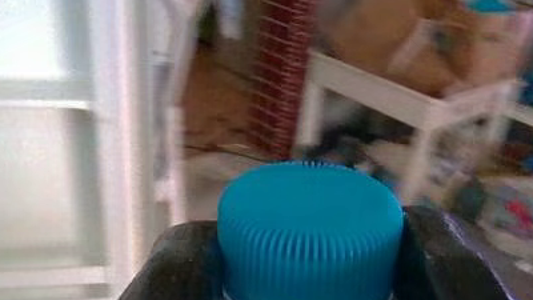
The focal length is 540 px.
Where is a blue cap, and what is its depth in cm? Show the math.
Pixel: (308, 231)
Edge pixels: (218, 240), (396, 255)
Apparent span = √((396 − 218)² + (255 − 240)²) = 179 px
Physical span ≈ 2.7 cm
Distance from the camera = focal length × physical span ÷ apparent span = 540 × 2.7 ÷ 179 = 8.1 cm
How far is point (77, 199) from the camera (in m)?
0.691
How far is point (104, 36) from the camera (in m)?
0.523
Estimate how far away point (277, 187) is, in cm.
9.3
